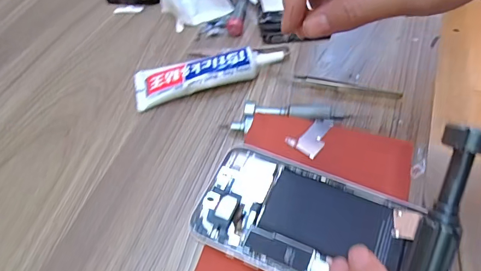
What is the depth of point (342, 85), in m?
0.343
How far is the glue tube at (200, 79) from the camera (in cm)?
35.8
